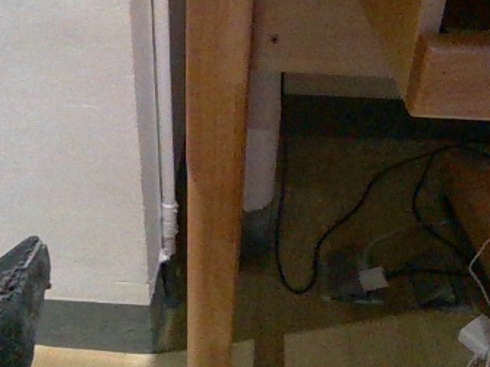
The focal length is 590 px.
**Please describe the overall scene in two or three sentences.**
An upright wooden leg supports a piece of furniture in an indoor space, next to a white wall with a dark skirting along its base. Black and white cables lie in the shaded area under the furniture, and a white pipe or conduit runs down beside the wall. Part of a dark object, probably the gripper, is visible at the left edge.

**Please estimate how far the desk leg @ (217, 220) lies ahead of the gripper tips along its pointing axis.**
Looks like 26.3 cm.

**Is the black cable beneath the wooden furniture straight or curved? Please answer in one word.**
Curved

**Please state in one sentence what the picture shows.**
The picture shows the lower part of a piece of wooden furniture with an upright leg, standing beside a white wall with cables on the floor beneath it.

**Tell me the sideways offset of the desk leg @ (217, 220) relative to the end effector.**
Should be 1.6 cm left.

